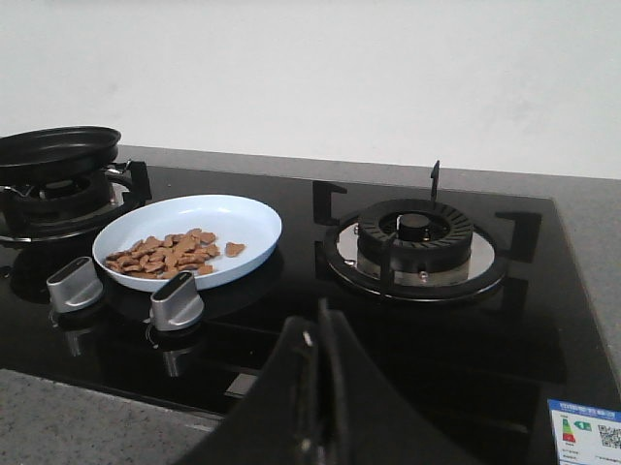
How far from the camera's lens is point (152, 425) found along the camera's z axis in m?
0.298

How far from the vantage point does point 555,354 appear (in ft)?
1.115

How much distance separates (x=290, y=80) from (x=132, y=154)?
0.997 feet

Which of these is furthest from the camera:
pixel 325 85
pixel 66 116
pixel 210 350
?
pixel 66 116

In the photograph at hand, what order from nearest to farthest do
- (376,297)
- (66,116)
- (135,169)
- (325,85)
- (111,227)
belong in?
(376,297), (111,227), (135,169), (325,85), (66,116)

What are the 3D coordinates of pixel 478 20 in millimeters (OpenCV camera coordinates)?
(219, -256, 615)

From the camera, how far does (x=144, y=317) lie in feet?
1.288

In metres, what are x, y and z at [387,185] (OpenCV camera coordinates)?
(0.110, -0.049, 0.652)

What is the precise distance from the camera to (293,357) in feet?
0.297

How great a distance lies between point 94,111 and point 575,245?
771 mm

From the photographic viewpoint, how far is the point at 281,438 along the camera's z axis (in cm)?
6.7

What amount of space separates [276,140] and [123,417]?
538 millimetres

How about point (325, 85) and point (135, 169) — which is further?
point (325, 85)

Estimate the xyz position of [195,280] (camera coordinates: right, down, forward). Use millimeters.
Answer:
(-94, 50, 401)

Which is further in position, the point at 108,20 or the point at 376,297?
the point at 108,20

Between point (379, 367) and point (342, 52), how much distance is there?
0.487 metres

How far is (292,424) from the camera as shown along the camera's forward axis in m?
0.070

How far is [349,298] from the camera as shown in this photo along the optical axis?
1.332ft

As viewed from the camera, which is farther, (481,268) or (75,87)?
(75,87)

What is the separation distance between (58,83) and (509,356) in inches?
32.86

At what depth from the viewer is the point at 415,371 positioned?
328 mm

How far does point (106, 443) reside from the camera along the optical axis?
0.288m

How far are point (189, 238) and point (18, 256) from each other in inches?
7.15
